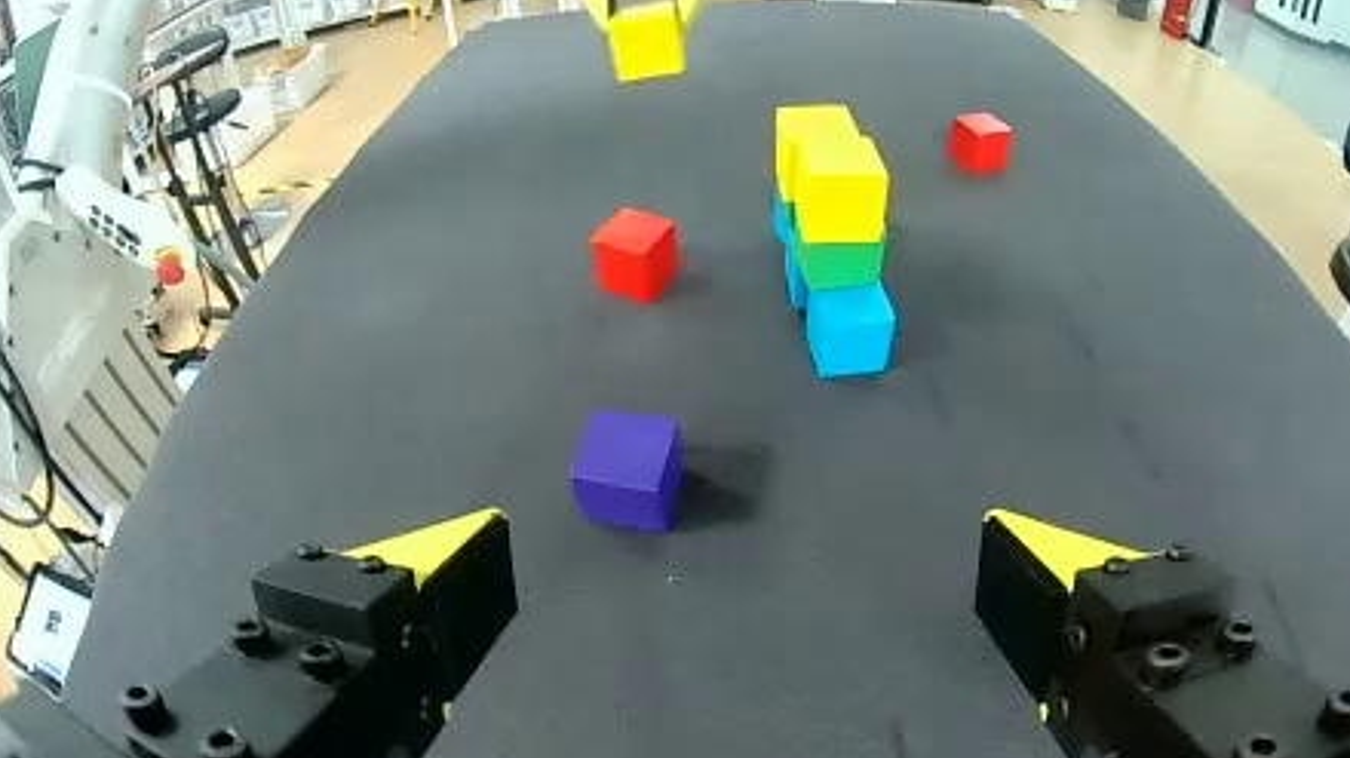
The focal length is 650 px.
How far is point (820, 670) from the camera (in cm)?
17.5
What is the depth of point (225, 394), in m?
0.243
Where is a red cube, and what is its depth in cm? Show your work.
Location: (633, 253)
Opposite edges: (636, 210), (636, 302)
Span in pixels = 302 − 210 = 92 px
True span ≈ 4.4 cm
Distance = focal length × true span ÷ span in pixels = 650 × 4.4 ÷ 92 = 31.1 cm
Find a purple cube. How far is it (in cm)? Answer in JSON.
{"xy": [630, 464], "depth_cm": 20.0}
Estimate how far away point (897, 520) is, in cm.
21.7
